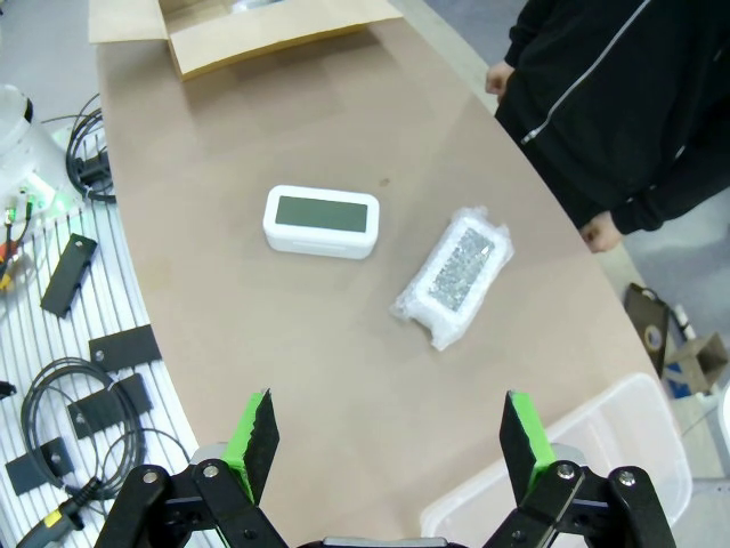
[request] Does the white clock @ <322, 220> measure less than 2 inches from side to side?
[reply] no
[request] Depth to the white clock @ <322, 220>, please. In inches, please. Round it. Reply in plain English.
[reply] Roughly 19 inches from the viewpoint.
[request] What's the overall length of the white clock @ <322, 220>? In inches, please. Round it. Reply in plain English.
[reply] It comes to about 5 inches.
